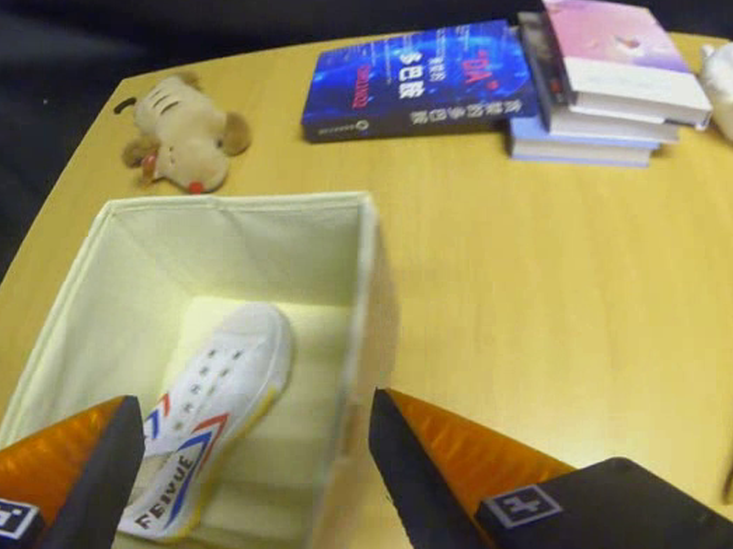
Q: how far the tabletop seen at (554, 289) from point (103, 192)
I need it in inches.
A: 23.0 inches
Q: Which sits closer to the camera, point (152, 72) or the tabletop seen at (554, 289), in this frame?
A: the tabletop seen at (554, 289)
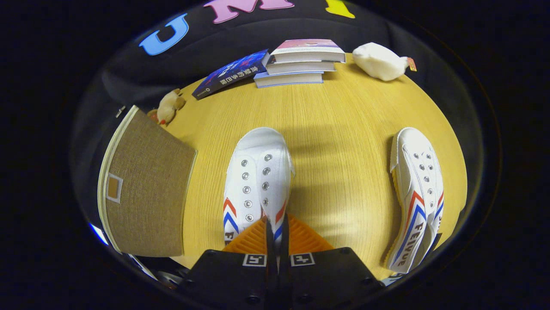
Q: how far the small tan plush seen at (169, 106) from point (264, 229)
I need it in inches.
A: 22.3 inches
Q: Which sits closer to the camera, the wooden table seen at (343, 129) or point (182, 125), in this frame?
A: the wooden table seen at (343, 129)
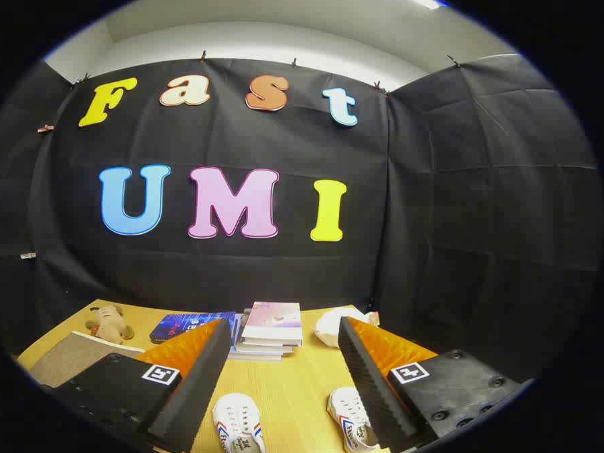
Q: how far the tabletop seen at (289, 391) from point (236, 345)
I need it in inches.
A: 7.7 inches
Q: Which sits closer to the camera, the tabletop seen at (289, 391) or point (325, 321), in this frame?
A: the tabletop seen at (289, 391)
